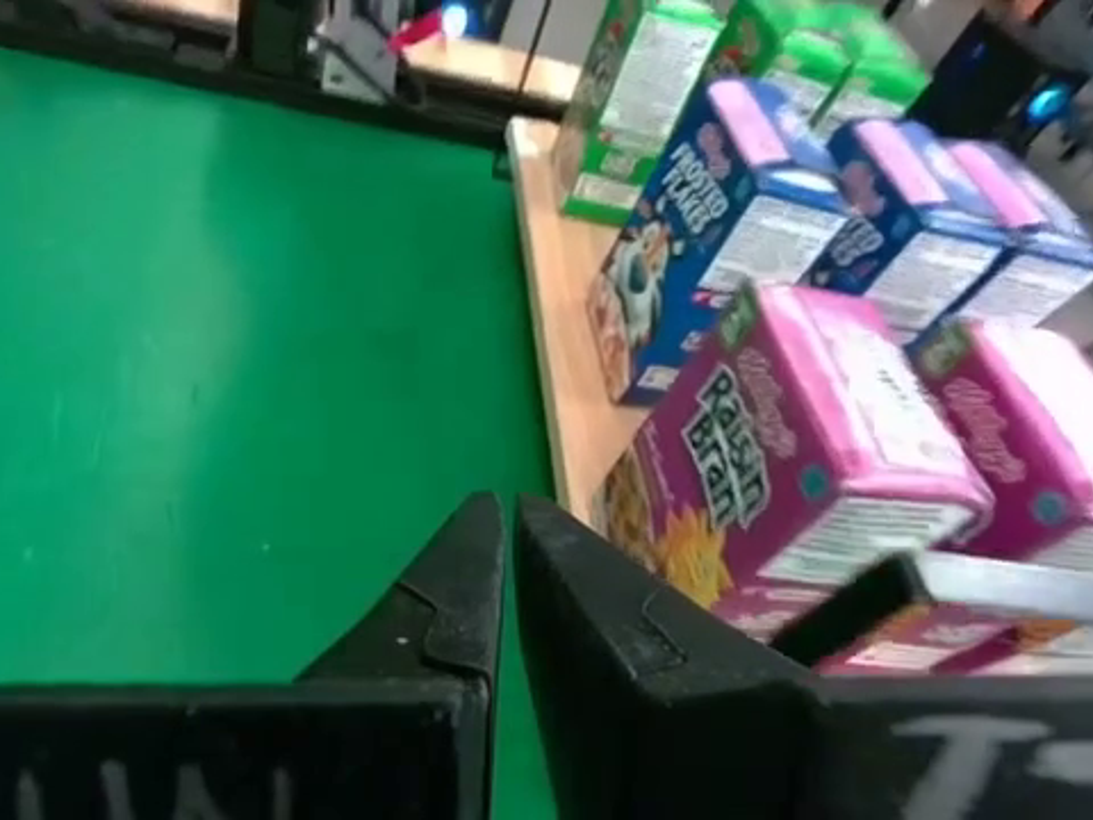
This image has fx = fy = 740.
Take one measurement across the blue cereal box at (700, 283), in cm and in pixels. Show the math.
Real span ≈ 12.8 cm
Edge pixels: (638, 401), (793, 109)
Span in the image = sqrt((793 - 638)^2 + (401 - 109)^2) = 331 px
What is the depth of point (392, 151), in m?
0.505
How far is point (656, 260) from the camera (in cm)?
30.9
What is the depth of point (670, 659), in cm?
6.1
